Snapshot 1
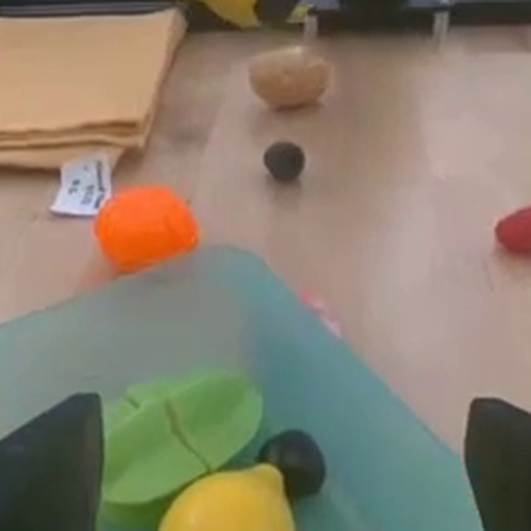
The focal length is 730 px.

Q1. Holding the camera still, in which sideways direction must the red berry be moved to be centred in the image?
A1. left

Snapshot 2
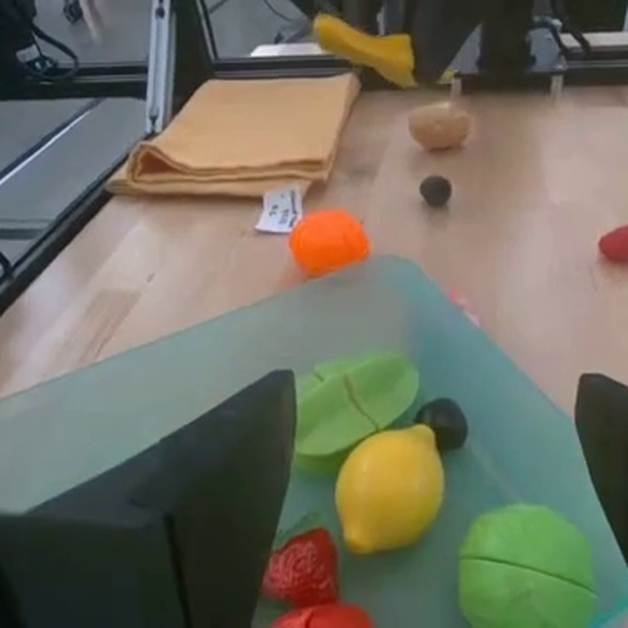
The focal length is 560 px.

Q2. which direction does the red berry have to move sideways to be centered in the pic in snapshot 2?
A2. left

